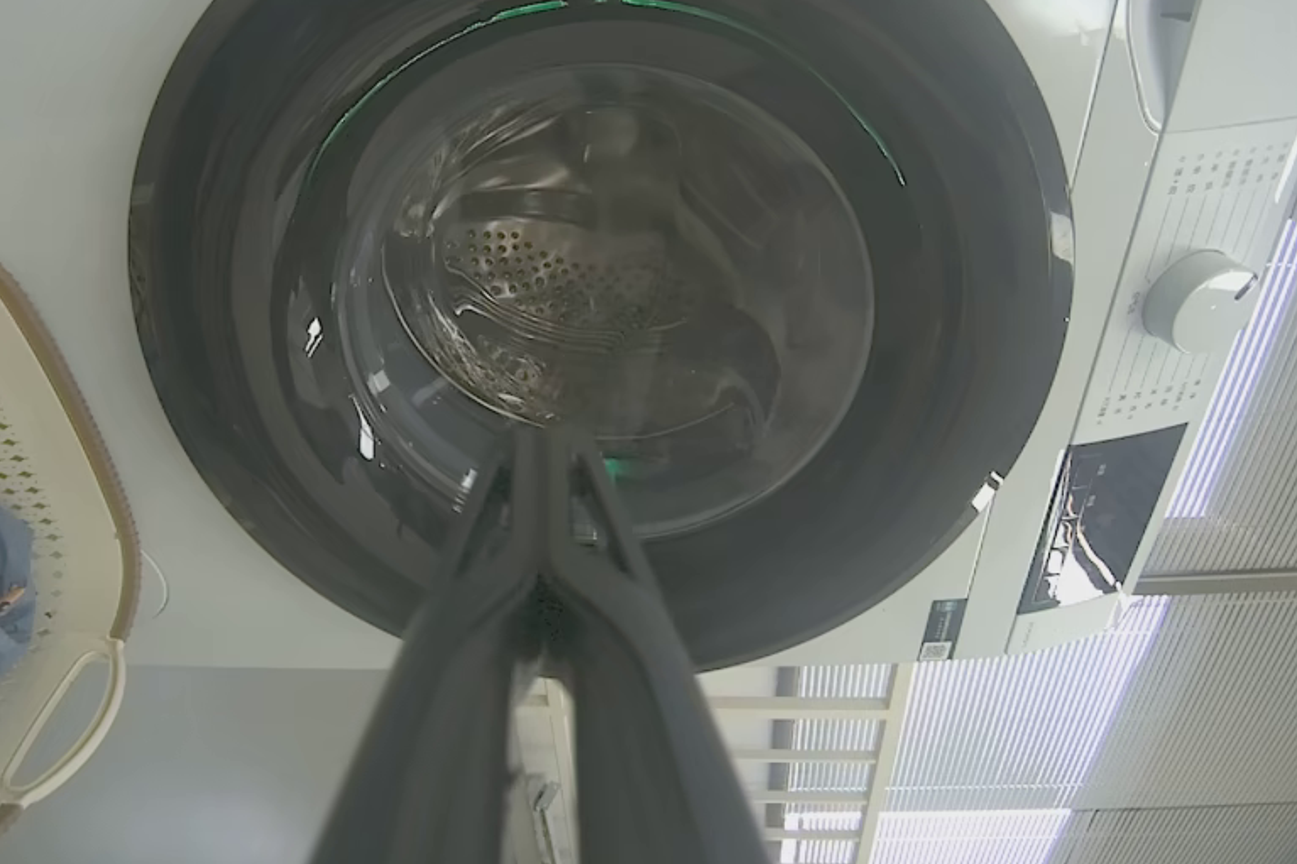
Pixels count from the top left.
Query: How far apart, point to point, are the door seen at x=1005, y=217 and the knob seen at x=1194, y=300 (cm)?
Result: Around 14 cm.
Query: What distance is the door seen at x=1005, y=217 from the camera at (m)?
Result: Maybe 0.39 m.
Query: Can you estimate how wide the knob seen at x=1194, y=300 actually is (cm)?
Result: 5 cm, roughly.
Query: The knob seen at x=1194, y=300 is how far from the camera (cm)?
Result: 44 cm, roughly.
